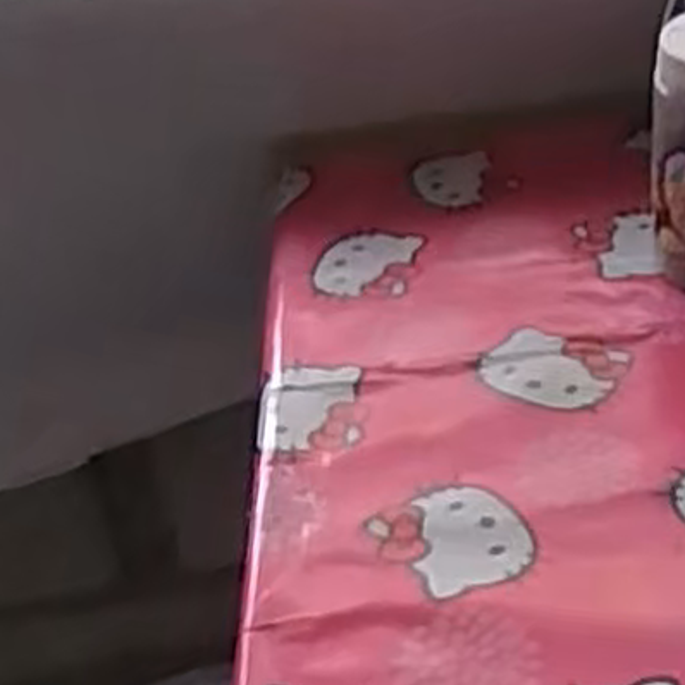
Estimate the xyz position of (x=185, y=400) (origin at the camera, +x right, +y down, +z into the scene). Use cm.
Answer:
(-13.4, 4.9, 114.5)

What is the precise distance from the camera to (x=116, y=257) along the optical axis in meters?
1.095

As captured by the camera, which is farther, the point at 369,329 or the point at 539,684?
the point at 369,329

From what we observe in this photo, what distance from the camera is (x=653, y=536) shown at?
0.662m

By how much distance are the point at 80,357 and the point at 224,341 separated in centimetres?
12.1

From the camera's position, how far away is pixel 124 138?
1.041 metres

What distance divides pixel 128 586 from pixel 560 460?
23.40 inches

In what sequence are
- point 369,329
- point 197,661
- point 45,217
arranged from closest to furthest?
1. point 369,329
2. point 45,217
3. point 197,661

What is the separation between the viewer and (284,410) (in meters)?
0.773

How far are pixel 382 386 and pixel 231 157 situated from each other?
1.091ft

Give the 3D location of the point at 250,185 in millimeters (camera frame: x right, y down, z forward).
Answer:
(-73, -125, 1059)

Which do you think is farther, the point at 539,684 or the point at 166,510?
the point at 166,510

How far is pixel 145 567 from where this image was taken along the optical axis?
1.200 m

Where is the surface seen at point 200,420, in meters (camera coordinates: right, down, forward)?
(-0.121, 0.067, 1.150)

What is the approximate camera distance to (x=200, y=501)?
118.4 centimetres

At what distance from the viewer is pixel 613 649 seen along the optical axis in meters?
0.609

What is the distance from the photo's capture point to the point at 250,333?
1.120 meters

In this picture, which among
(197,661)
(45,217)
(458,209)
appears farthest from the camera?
(197,661)

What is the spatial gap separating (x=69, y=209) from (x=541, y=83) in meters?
0.387

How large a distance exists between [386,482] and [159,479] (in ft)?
1.608

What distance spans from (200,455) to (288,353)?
0.364 meters

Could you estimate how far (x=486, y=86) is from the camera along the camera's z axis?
1.002 m

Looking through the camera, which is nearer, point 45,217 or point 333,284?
point 333,284
